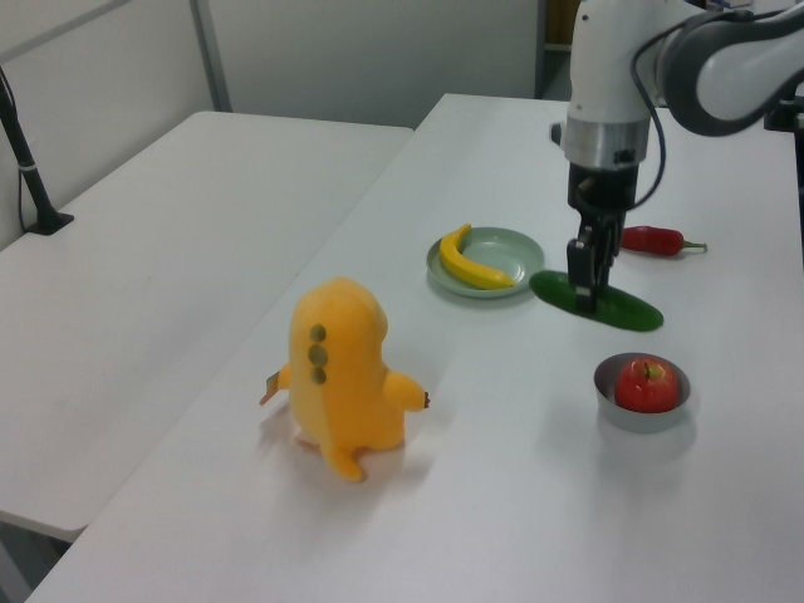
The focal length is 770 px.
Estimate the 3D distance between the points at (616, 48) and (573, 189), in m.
0.16
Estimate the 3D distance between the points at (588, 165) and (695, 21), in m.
0.17
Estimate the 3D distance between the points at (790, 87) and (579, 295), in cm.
31.2
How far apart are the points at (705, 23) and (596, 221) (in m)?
0.22
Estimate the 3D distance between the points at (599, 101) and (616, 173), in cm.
9.3
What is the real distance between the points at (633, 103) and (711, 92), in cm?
10.9
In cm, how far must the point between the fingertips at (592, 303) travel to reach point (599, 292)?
2.3
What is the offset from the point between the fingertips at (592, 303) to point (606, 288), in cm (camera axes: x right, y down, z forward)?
1.9, -1.8, 0.7
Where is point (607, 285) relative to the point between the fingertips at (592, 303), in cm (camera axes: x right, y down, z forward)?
2.0, -2.1, 0.4
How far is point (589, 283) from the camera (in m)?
0.86
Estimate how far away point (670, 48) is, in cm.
74.8
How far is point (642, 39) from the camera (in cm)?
75.5
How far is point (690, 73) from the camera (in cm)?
69.1
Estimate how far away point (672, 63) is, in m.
0.71
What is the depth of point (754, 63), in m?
0.67
